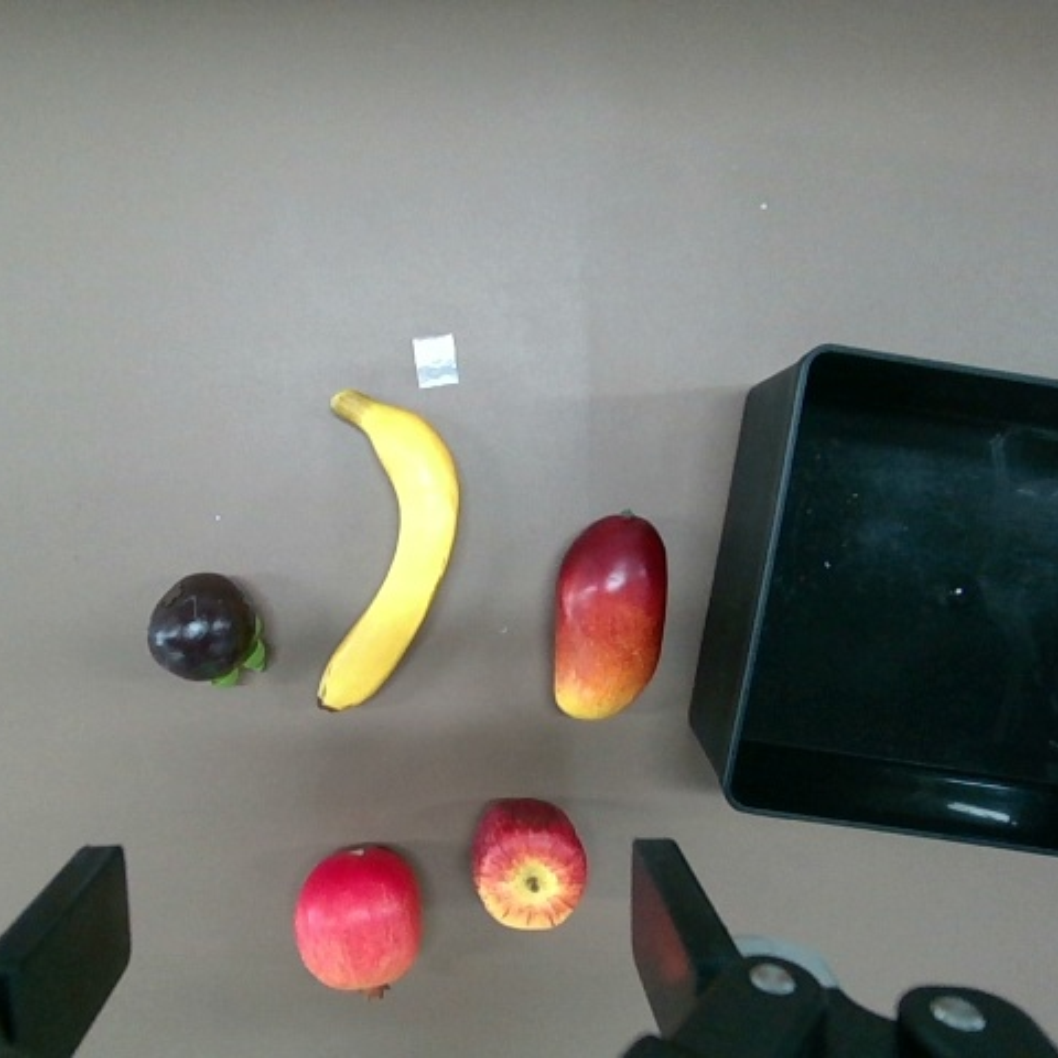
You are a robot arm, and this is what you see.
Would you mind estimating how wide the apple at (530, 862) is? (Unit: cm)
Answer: 6.5
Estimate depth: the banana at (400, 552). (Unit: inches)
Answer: 19.6
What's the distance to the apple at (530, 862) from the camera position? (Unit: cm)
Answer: 47.8
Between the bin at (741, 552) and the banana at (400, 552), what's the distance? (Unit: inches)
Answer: 7.6
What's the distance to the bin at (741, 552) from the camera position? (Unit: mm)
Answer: 473
